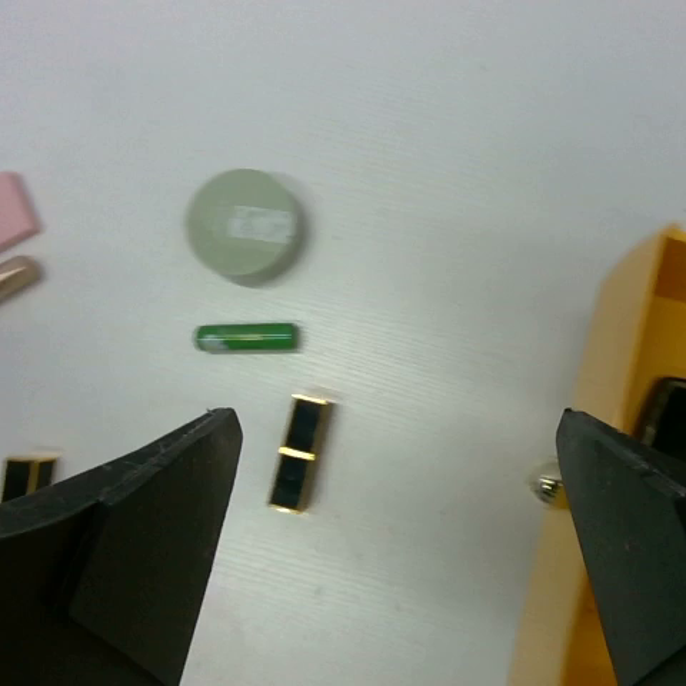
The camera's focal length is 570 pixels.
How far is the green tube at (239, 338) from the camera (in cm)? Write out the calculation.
Physical size: about 7.1 cm
Edges: (194, 339), (299, 337)
Apparent size = sqrt((299 - 194)^2 + (339 - 337)^2) = 105 px
Distance = focal length * physical size / apparent size = 570 * 7.1 / 105 = 38.5 cm
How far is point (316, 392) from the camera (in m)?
0.388
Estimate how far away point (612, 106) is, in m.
0.401
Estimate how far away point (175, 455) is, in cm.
11.0
